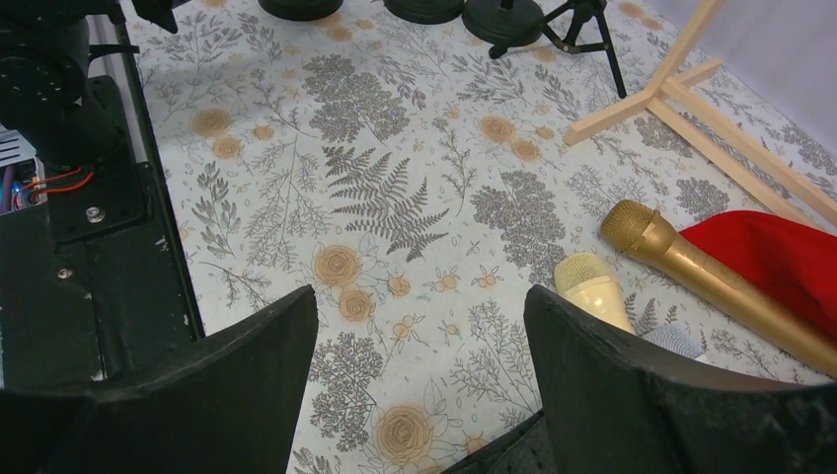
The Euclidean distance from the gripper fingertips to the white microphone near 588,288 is 9 inches.
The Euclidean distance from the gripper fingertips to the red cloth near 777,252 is 15 inches.
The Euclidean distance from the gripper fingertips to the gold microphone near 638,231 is 11 inches.
